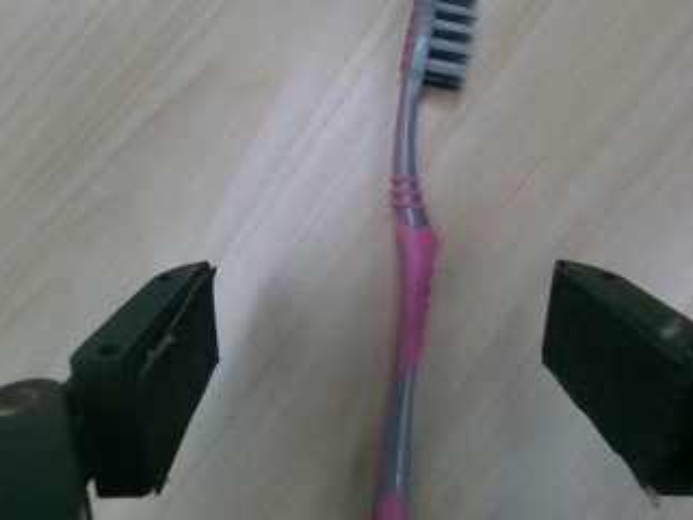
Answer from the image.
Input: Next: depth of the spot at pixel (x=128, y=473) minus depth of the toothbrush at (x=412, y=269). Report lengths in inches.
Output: Around -2.4 inches
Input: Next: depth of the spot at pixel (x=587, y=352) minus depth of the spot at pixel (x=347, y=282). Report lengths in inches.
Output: Around -2.0 inches
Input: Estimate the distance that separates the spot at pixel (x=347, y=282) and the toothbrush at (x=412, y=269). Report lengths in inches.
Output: Around 0.8 inches
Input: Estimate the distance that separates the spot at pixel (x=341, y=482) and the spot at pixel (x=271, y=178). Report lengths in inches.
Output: Around 3.5 inches
